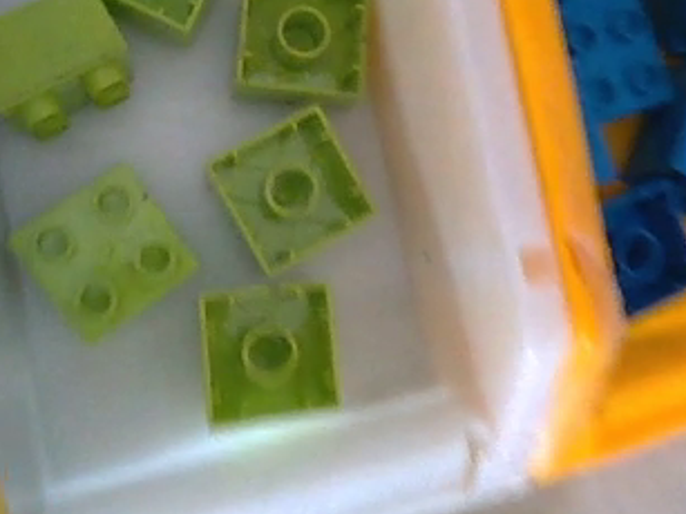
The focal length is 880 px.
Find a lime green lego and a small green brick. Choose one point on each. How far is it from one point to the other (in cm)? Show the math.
Lime green lego: pixel (106, 255), depth ≈ 20.3 cm
Small green brick: pixel (289, 186), depth ≈ 21.9 cm
Gap in the image plane ≈ 4.3 cm
Depth gap = 21.9 - 20.3 = 1.6 cm
Straight-line distance = √(gap in the image plane² + depth gap²) = √(4.3² + 1.6²) = 4.6 cm
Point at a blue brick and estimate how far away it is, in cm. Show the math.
Pixel: (653, 255)
Opposite edges: (630, 191), (664, 297)
Apparent size = √((664 - 630)² + (297 - 191)²) = 111 px
Real size ≈ 3.2 cm
Depth = focal length · real size / apparent size = 880 · 3.2 / 111 = 25.4 cm
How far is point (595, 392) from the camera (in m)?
0.190
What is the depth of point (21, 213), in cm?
21.8
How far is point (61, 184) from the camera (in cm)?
22.1
